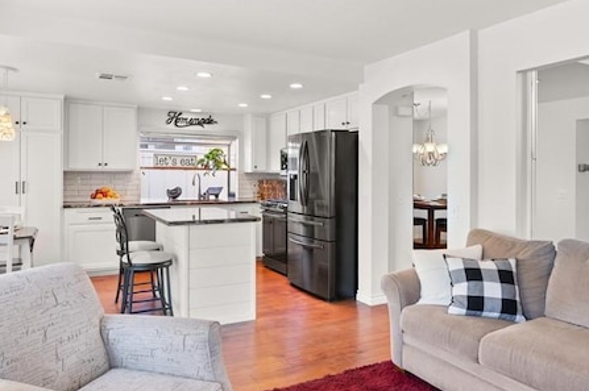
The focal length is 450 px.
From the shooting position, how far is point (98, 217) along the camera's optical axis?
5.87 m

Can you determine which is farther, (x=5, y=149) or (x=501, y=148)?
(x=5, y=149)

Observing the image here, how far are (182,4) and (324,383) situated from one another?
2611 mm

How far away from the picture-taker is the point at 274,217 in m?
6.28

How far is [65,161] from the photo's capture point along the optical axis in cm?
593

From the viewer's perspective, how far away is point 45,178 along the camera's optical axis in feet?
18.2

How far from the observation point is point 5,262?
156 inches

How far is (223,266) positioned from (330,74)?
6.90 feet

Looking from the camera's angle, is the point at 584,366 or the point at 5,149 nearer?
the point at 584,366

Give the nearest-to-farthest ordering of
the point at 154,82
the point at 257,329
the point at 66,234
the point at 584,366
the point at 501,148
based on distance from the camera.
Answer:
the point at 584,366 → the point at 501,148 → the point at 257,329 → the point at 154,82 → the point at 66,234

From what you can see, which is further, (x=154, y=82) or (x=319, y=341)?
(x=154, y=82)

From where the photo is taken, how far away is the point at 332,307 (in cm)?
457

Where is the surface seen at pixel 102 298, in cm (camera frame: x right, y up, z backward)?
(-200, -107, -480)

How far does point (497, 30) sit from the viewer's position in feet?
10.9

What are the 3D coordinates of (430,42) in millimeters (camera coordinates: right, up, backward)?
(1158, 1304, -3786)

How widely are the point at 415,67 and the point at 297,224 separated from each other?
7.23ft

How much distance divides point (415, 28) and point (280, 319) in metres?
2.76

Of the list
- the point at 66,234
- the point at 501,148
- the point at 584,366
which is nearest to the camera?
the point at 584,366

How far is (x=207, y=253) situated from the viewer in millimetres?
3947

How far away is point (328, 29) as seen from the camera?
3.47 metres

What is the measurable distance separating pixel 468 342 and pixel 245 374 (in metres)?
1.45

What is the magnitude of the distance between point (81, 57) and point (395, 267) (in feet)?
11.8

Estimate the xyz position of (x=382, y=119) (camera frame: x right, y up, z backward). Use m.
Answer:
(0.91, 0.79, -4.59)
